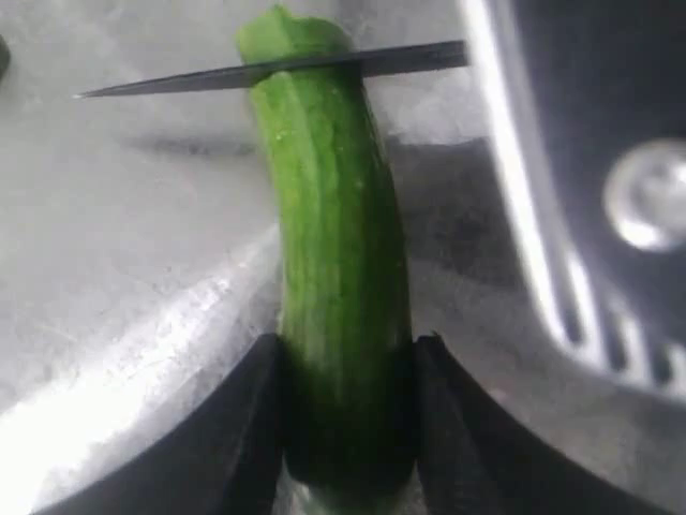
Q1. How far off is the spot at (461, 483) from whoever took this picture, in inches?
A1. Close to 2.9 in.

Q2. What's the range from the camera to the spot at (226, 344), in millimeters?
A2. Looks like 124 mm.

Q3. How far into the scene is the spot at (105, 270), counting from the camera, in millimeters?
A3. Estimated at 125 mm.

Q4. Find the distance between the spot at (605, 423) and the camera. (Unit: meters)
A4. About 0.132 m.

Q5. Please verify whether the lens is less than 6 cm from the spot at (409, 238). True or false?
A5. false

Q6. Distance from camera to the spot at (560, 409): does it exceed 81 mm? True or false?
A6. true

